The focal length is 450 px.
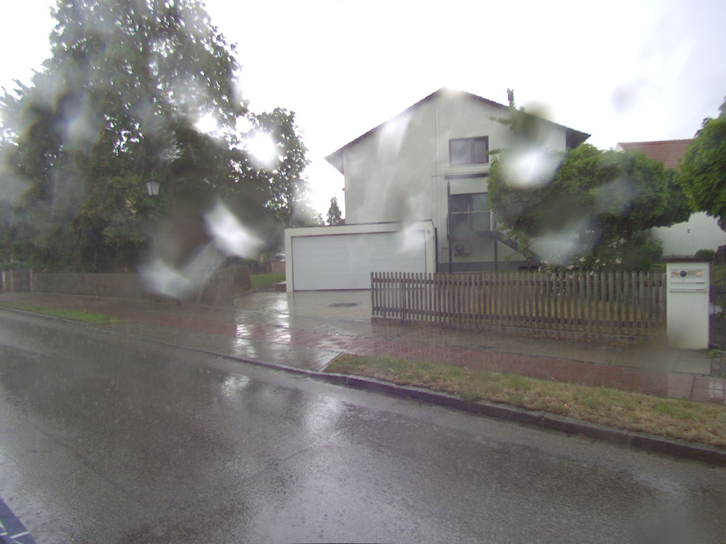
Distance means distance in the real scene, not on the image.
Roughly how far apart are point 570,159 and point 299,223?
13.0 meters

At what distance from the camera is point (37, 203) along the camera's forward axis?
2149 cm

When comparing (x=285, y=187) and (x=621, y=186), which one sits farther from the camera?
(x=285, y=187)

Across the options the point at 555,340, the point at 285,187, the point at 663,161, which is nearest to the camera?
the point at 555,340

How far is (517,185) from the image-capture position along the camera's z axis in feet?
38.3

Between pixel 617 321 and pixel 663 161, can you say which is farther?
pixel 663 161

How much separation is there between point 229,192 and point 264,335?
13.6 m

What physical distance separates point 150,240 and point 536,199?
15.3 meters

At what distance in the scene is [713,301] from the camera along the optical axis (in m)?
6.74

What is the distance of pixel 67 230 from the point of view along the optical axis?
20.7 m

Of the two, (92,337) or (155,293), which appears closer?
(92,337)

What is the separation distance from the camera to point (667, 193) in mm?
11501

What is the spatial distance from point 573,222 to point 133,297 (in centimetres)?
1578

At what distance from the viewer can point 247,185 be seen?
22.2 metres

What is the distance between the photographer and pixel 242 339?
9.23m

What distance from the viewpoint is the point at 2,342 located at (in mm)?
9653

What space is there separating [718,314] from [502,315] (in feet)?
10.3

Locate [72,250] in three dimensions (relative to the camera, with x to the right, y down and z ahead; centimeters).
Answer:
(-1483, -108, 2240)

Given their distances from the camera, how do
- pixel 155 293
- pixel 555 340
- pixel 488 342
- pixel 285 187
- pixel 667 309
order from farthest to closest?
1. pixel 285 187
2. pixel 155 293
3. pixel 488 342
4. pixel 555 340
5. pixel 667 309

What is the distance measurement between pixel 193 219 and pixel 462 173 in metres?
14.2

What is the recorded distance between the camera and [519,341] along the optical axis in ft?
27.5

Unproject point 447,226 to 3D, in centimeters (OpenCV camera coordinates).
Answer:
(428, -225, 2320)

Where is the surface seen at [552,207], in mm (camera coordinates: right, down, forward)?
(4615, -1532, 11264)
